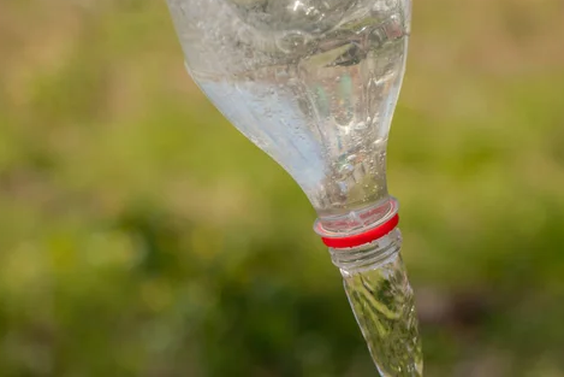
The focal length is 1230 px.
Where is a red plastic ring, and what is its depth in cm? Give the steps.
Location: (363, 235)
Edge pixels: (327, 246), (399, 221)
Apparent size = √((399 − 327)² + (246 − 221)²) = 76 px
True size ≈ 2.9 cm
Distance from the camera = focal length × true size ÷ apparent size = 1230 × 2.9 ÷ 76 = 46.9 cm
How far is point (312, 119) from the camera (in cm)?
48.2
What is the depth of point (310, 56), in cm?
47.3
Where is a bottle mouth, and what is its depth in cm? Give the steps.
Location: (358, 225)
Edge pixels: (320, 236), (398, 213)
Apparent size = √((398 − 320)² + (236 − 213)²) = 81 px
True size ≈ 3.1 cm
Distance from the camera = focal length × true size ÷ apparent size = 1230 × 3.1 ÷ 81 = 47.1 cm
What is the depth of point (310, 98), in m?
0.479
